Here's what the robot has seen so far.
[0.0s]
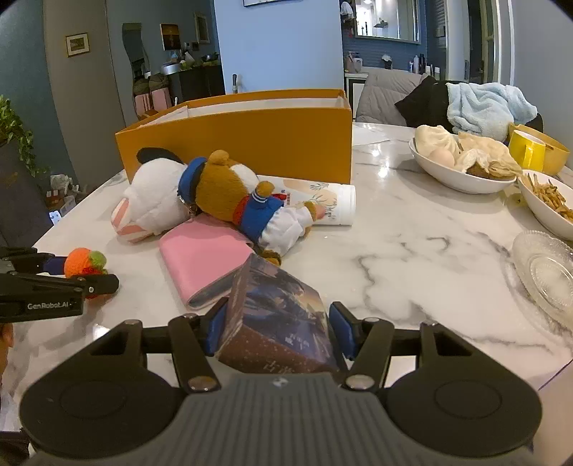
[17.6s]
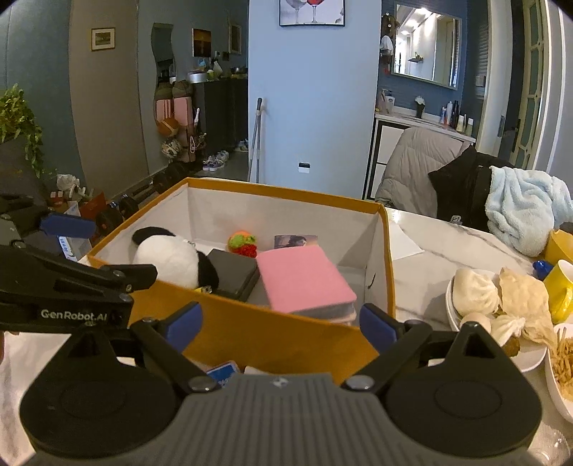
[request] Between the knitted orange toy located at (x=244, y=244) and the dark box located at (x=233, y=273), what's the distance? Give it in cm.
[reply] ~6.1 cm
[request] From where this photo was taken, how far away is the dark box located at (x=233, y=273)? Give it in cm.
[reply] ~33.4 cm
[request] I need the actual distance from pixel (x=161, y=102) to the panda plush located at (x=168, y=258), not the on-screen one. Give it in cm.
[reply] ~271.1 cm
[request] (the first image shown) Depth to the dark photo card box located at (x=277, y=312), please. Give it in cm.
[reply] ~11.0 cm
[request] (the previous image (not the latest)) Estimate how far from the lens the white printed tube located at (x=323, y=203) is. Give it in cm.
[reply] ~27.1 cm
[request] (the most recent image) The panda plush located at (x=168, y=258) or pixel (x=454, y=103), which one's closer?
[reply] The panda plush located at (x=168, y=258)
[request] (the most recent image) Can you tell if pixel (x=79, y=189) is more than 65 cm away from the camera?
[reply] Yes
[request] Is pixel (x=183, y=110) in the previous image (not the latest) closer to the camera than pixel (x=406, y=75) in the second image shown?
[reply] Yes
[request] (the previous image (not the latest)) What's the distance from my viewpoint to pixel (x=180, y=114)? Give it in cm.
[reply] ~42.3 cm
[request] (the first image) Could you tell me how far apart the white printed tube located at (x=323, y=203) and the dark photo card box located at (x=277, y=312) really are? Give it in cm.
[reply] ~18.1 cm
